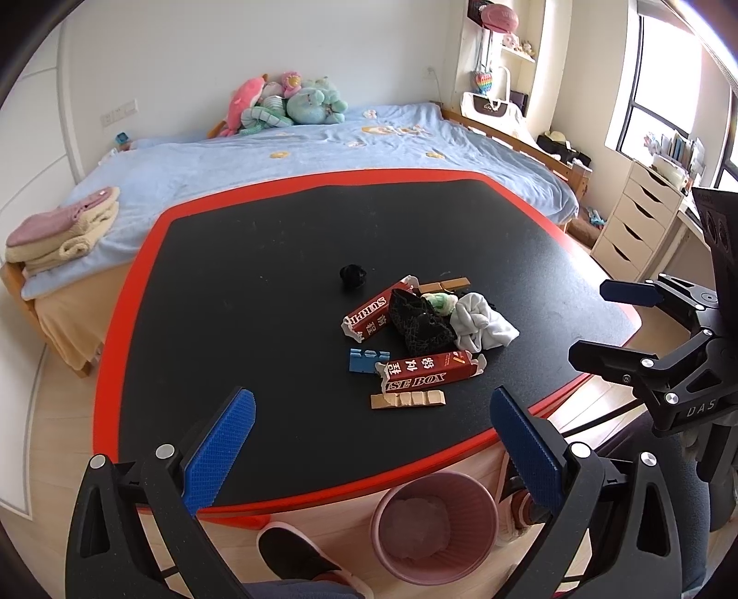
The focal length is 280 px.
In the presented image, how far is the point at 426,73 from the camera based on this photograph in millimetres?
1239

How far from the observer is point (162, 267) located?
12.06 inches

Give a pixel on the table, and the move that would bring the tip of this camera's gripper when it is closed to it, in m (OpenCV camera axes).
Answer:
(231, 277), offset (-0.164, -0.076, 0.170)

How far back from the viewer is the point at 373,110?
1.294m

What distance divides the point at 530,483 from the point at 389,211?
0.409 metres

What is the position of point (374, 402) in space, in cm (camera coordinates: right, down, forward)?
(0.2, 7.0, 21.3)

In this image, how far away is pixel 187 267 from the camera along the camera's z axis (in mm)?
307

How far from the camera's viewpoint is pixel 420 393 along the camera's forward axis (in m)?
0.218

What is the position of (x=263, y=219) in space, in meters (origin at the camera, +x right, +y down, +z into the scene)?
(-0.163, -0.139, 0.387)

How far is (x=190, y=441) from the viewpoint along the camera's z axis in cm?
7.0

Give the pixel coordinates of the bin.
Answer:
(434,530)

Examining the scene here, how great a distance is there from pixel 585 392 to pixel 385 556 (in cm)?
81.8

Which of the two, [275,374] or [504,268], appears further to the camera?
[504,268]

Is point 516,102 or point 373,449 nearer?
point 373,449

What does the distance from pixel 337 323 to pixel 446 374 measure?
11.1 cm

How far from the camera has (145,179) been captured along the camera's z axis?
24.53 inches

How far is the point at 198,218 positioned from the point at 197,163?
62.7cm

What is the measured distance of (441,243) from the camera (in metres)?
0.368

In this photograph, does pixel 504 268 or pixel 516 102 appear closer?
pixel 504 268
